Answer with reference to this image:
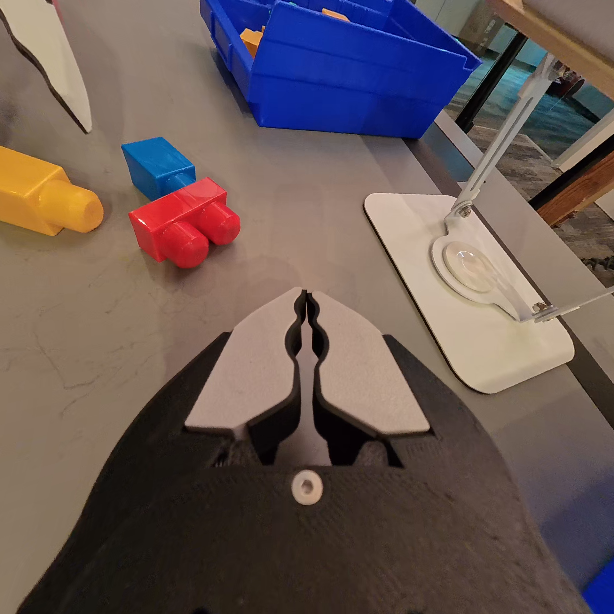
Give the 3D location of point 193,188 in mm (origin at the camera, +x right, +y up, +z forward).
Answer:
(-79, 82, 179)

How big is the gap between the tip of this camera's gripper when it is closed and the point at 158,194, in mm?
138

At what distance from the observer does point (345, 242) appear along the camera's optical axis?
243mm

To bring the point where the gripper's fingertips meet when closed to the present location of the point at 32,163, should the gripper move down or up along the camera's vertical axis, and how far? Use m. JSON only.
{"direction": "up", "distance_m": 0.076}

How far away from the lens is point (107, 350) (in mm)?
144

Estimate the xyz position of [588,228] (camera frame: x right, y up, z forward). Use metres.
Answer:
(2.631, 0.733, 2.407)

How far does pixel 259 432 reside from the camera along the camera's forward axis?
0.219ft

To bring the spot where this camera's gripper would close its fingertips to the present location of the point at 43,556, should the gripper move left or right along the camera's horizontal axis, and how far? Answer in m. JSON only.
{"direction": "left", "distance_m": 0.106}

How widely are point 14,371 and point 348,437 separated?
0.167m

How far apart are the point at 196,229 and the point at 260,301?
0.210 ft

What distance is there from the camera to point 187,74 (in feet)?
1.005

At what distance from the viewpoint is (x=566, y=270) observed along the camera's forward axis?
338mm

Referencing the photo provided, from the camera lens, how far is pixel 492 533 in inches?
1.76

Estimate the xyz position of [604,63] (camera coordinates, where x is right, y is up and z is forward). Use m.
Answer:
(0.158, 0.129, 0.137)

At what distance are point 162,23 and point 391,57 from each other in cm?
31.8

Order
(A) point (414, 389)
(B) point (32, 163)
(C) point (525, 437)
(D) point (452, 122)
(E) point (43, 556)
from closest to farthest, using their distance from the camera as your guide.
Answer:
(A) point (414, 389), (E) point (43, 556), (B) point (32, 163), (C) point (525, 437), (D) point (452, 122)

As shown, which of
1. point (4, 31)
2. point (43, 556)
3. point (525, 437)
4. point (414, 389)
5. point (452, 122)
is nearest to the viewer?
point (414, 389)

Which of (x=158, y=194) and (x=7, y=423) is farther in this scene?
(x=158, y=194)

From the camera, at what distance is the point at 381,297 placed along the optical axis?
22.3 cm

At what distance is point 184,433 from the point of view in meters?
0.064

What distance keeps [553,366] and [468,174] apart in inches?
12.00

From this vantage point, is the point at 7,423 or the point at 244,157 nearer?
the point at 7,423

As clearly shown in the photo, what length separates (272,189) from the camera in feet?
0.823

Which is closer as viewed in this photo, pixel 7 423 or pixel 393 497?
pixel 393 497

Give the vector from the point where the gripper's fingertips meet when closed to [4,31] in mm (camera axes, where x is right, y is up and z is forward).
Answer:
(-291, 257, 102)

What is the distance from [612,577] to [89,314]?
34.6 cm
